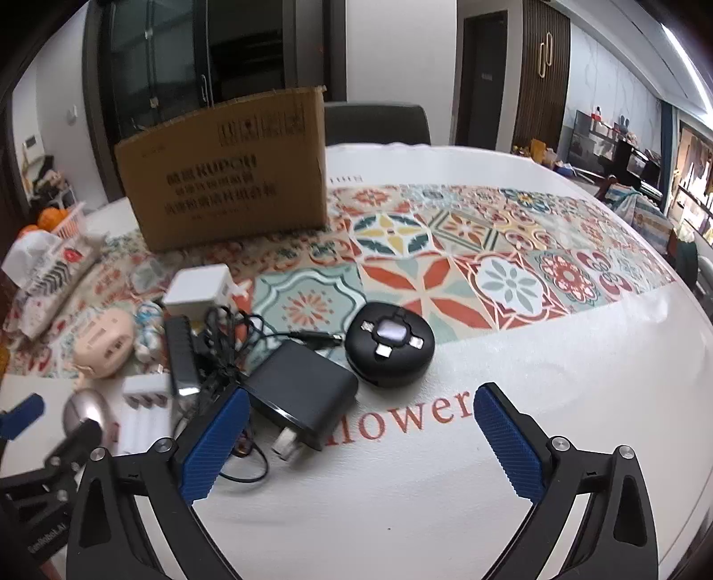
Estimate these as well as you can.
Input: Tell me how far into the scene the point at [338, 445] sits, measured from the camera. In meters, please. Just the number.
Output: 0.134
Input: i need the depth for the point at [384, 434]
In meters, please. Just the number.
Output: 0.138
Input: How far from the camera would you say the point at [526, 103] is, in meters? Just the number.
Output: 1.692
